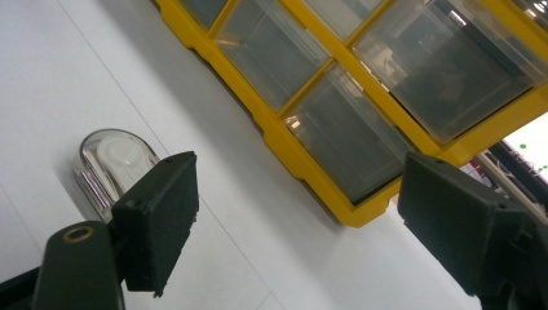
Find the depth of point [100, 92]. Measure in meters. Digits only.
0.202
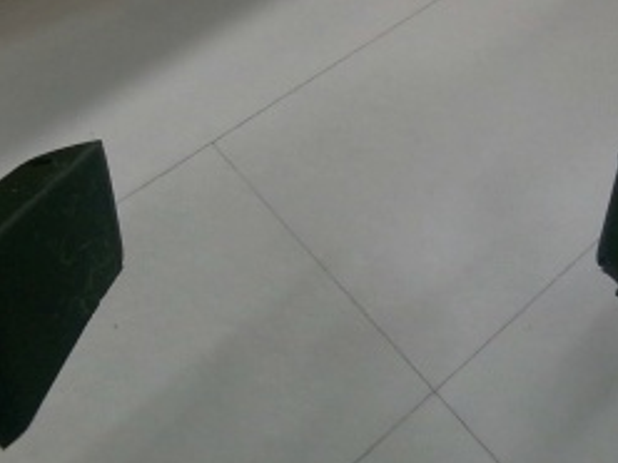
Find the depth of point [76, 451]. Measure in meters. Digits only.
0.123
